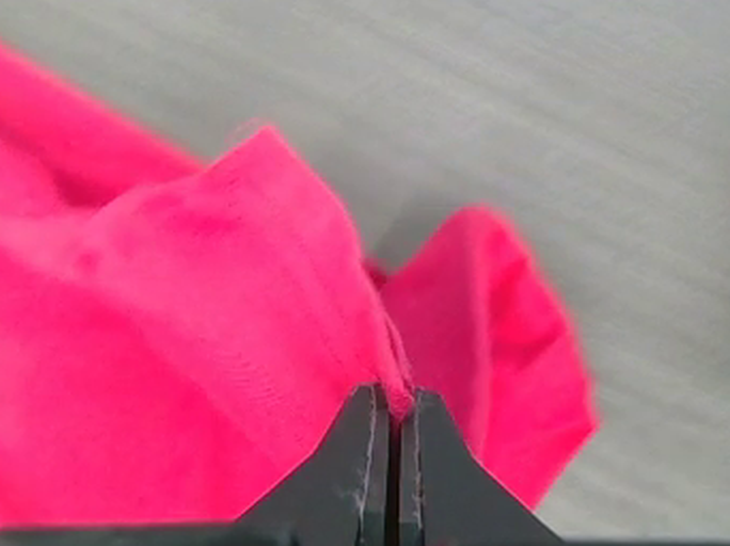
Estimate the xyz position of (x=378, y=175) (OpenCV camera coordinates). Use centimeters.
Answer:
(0.6, -4.0, 34.6)

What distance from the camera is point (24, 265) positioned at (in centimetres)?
32.6

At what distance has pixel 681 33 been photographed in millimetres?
367

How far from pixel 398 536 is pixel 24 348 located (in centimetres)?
26.4

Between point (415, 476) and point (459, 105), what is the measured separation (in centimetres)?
27.3

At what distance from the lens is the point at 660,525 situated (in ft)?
1.066

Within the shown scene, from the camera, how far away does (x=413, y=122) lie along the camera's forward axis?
1.153 feet

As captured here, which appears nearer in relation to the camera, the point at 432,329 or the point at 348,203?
the point at 432,329

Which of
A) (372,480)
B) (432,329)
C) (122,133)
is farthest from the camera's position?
(122,133)

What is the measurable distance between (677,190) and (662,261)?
3.2 centimetres

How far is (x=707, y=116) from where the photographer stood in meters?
0.360

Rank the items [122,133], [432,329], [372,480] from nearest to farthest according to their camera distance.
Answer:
[372,480] → [432,329] → [122,133]

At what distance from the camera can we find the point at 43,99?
34.0 cm

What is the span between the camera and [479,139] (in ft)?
1.153

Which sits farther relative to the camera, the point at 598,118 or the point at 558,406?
the point at 598,118

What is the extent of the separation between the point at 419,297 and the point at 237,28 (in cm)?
13.7

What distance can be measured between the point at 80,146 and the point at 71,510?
0.141 m

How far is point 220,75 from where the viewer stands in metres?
0.350

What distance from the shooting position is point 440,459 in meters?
0.105

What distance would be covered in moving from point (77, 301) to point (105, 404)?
41mm

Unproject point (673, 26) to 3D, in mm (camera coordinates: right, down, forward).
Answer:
(137, -110, 367)

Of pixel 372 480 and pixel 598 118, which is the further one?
pixel 598 118

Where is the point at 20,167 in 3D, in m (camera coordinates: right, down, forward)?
(-0.134, -0.041, 0.336)
